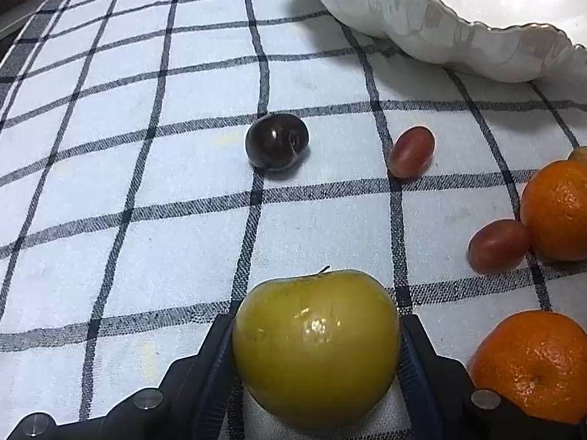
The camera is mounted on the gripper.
How far should the jaws open to grab the yellow-green fruit at [314, 342]? Roughly is fine. Don't use digits. four centimetres
Which one is closer up, the yellow-green fruit at [314, 342] or the checked cloth? the yellow-green fruit
How far is the checked cloth at [101, 212] located from the yellow-green fruit at [314, 342]? Roughly is fine. Don't use digits. thirteen centimetres
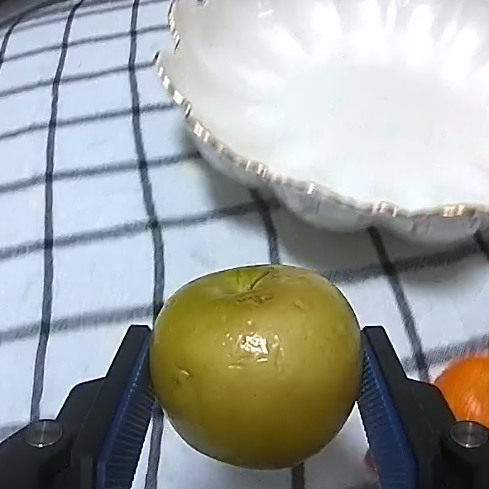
Which one is closer up, the checked cloth or the yellow-green fruit at [253, 350]? the yellow-green fruit
How far is the white scalloped bowl at [368, 85] located from the checked cloth at [42, 197]? Roughly is fine. Don't use digits. twenty-four centimetres
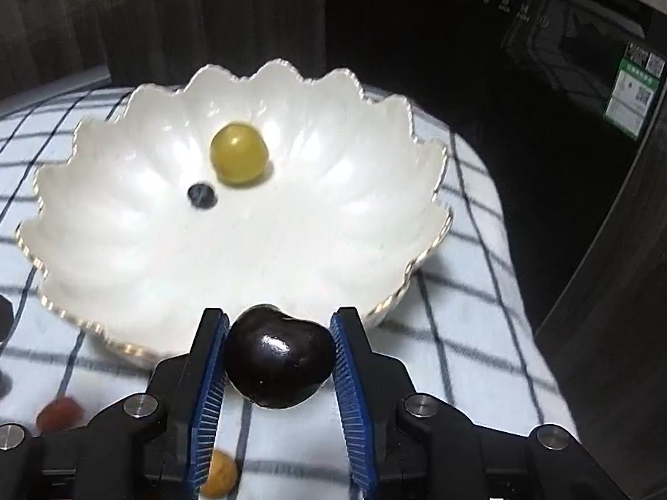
Which one is closer up, the yellow-green round fruit at [237, 147] or the dark cherry at [278, 360]? the dark cherry
How far is the white scalloped bowl at [347, 212] located from the dark cherry at [278, 360]? Roughly is fine. Don't use digits. twenty-four centimetres
